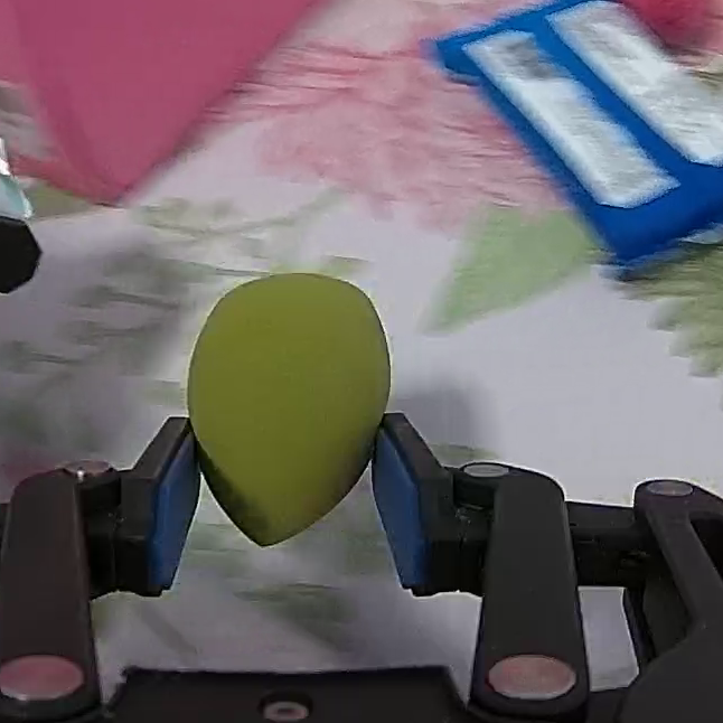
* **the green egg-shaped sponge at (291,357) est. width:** 3.2 cm
